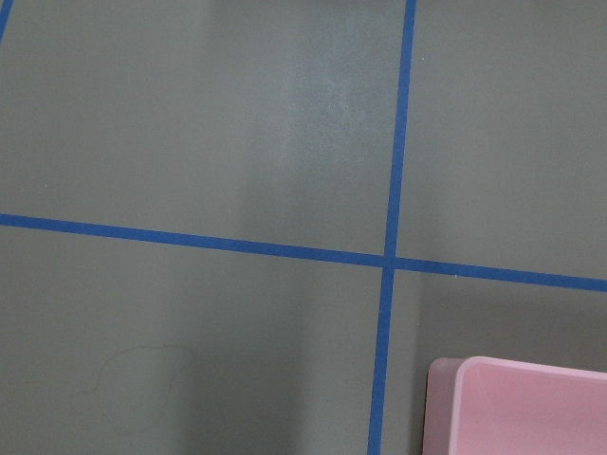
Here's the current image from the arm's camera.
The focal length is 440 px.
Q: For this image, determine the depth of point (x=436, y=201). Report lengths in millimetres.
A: It's 387 mm away.
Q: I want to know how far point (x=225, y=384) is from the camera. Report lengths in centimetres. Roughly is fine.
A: 36 cm or so.
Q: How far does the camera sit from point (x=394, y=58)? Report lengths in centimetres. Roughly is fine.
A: Somewhere near 42 cm.
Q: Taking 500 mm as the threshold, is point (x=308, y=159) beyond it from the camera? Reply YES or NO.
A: NO.
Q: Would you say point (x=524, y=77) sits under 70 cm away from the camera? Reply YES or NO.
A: YES.
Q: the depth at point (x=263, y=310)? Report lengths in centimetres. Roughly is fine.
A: About 37 cm.
